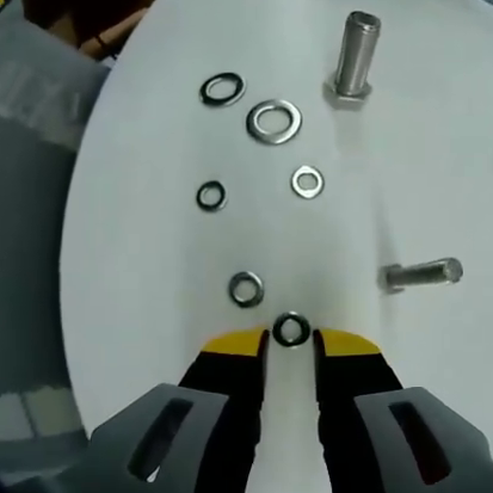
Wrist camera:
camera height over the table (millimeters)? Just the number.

135

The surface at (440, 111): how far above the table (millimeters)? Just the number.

0

